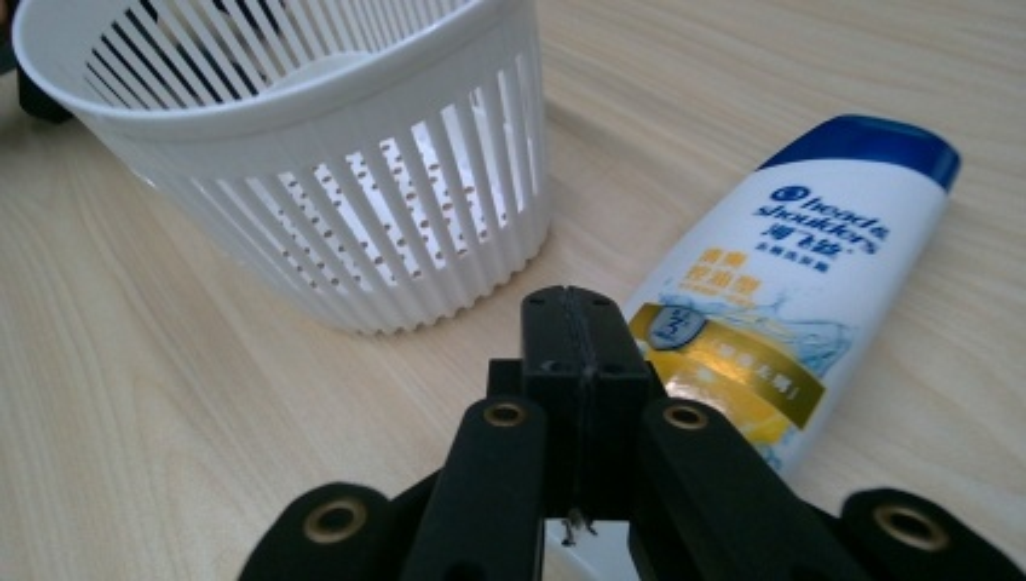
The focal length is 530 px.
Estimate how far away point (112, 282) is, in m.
0.230
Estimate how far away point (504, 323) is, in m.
0.186
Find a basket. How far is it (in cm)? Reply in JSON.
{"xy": [330, 119], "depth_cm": 10.8}
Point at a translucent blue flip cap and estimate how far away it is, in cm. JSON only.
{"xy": [852, 136], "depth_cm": 16.5}
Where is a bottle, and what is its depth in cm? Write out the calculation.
Location: (756, 311)
Opposite edges: (721, 204), (882, 321)
Apparent size = √((882 − 721)² + (321 − 204)²) = 199 px
Real size ≈ 5.5 cm
Depth = focal length × real size ÷ apparent size = 530 × 5.5 ÷ 199 = 14.6 cm
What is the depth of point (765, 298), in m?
0.136
